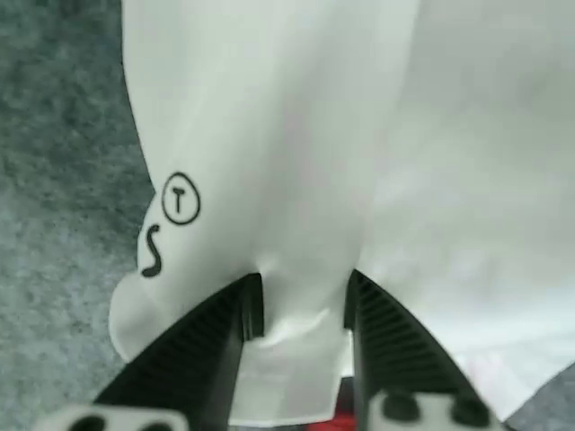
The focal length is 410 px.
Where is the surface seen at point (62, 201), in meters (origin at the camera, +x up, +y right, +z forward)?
(0.003, -0.059, 0.112)

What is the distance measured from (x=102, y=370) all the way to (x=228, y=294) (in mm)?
56

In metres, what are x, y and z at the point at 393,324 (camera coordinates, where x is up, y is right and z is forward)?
(-0.028, 0.029, 0.102)

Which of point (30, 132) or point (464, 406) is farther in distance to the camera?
point (30, 132)

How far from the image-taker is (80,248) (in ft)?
0.39

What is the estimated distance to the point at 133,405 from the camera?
0.08 m

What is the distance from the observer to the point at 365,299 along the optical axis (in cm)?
11.4

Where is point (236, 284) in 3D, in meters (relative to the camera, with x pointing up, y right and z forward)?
(-0.022, -0.013, 0.124)

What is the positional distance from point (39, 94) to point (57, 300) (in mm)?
61

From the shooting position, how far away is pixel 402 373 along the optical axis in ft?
0.28

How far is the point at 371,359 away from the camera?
90 mm

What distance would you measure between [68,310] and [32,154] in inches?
1.95

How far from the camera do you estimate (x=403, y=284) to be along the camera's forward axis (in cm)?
13.8

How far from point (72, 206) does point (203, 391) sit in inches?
2.50

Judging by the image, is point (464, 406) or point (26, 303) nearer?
point (464, 406)

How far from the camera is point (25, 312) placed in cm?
12.4

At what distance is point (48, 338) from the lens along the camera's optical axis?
0.425 ft

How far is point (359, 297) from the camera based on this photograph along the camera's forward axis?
115 mm

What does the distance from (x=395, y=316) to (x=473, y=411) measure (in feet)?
0.11

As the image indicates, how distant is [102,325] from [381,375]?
0.292 ft
